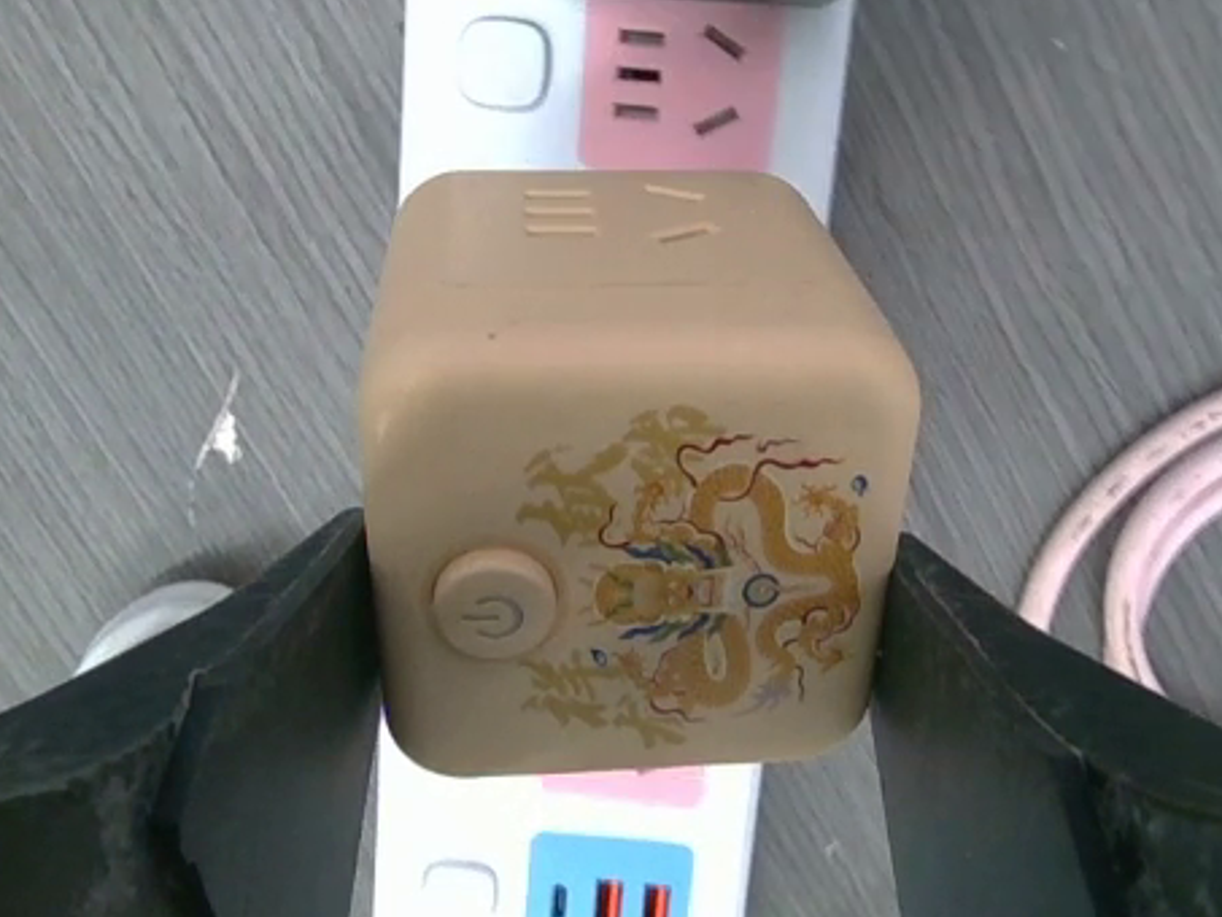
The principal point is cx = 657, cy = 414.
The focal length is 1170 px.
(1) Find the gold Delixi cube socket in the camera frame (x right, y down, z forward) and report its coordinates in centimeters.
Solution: (-0.2, -0.2, 10.9)
